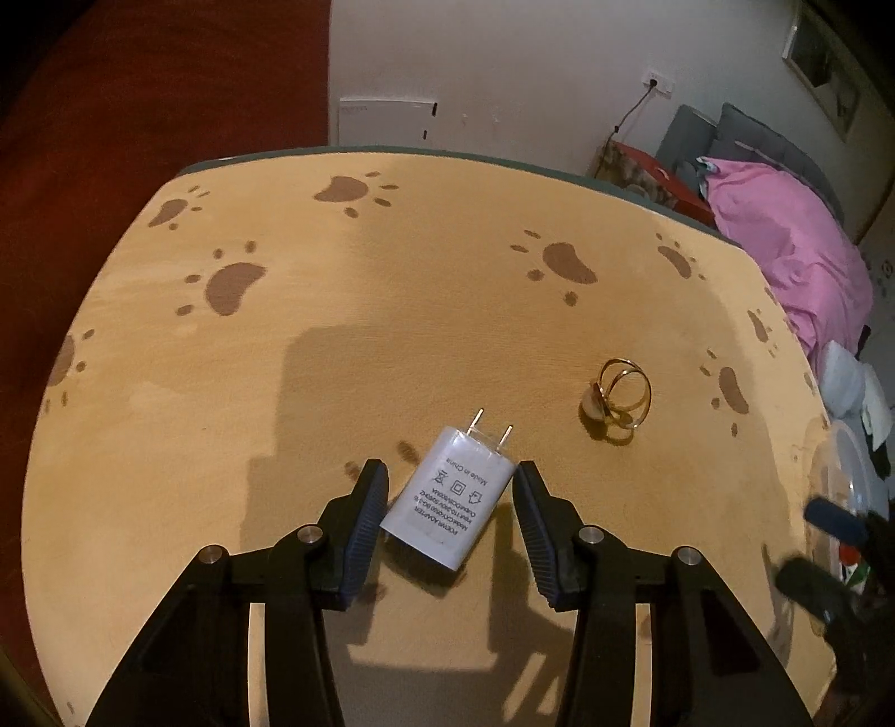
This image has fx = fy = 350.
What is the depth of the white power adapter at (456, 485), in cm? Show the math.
Real span ≈ 2.9 cm
Endpoints: (419, 463), (494, 507)
Apparent span = sqrt((494 - 419)^2 + (507 - 463)^2) = 87 px
Distance = focal length * real span / apparent span = 350 * 2.9 / 87 = 11.7 cm
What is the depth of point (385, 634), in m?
0.108
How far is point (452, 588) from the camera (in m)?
0.121
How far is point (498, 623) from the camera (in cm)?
11.6
